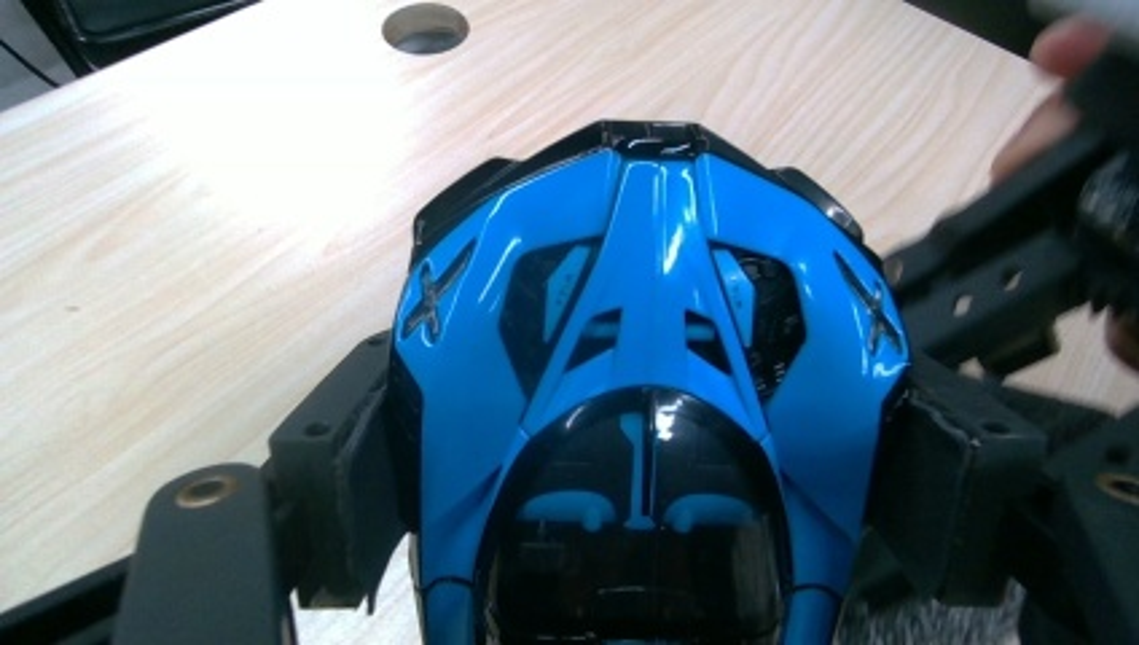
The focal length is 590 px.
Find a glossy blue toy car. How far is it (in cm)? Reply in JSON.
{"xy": [651, 353], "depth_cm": 6.7}
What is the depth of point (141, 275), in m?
0.24
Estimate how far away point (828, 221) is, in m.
0.07
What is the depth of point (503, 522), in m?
0.07
